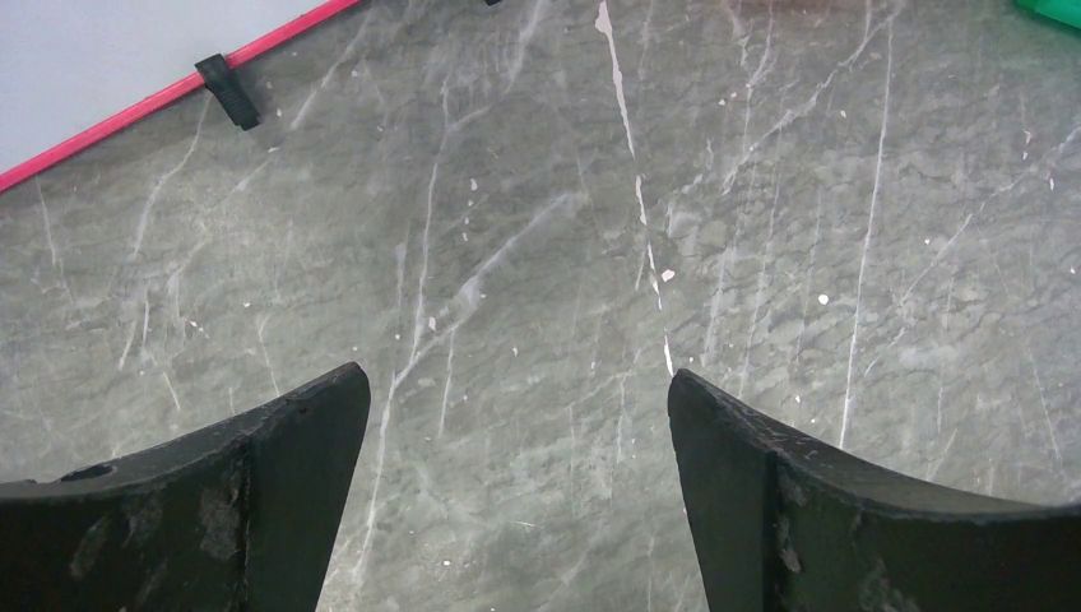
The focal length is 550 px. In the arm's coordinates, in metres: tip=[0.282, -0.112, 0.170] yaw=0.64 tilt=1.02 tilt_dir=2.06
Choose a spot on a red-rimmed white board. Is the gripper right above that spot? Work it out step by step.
Red-rimmed white board: at (100, 58)
Going straight down, the gripper lands at: (460, 372)
Offset right in the image ≈ -0.168 m
Offset up in the image ≈ 0.139 m
Image right, in the arm's axes = (cos(yaw), sin(yaw)) = (cos(0.64), sin(0.64)) = (0.802, 0.597)
Image up, in the arm's axes = (-sin(yaw), cos(yaw)) = (-0.597, 0.802)
Move = offset right × image right + offset up × image up = -0.168 × (0.802, 0.597) + 0.139 × (-0.597, 0.802) = (-0.218, 0.011) m
Goal = tip + move = (0.282, -0.112) + (-0.218, 0.011) = (0.064, -0.101) m
Distance to move = √((-0.218)² + 0.011²) = 0.218 m
Lined up (within 0.02 m)? 0.218 ≥ 0.02, so no
